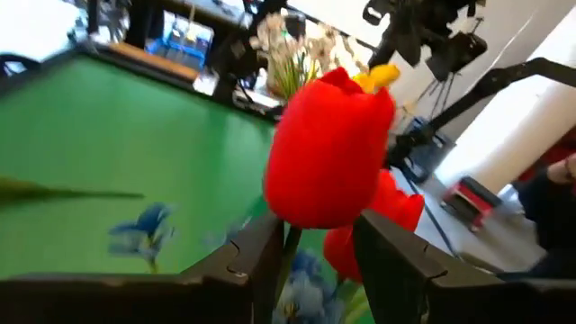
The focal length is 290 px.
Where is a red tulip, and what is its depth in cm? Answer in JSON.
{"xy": [330, 138], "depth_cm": 7.6}
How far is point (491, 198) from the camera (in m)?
2.602
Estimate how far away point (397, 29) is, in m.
0.396
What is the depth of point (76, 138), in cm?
51.5
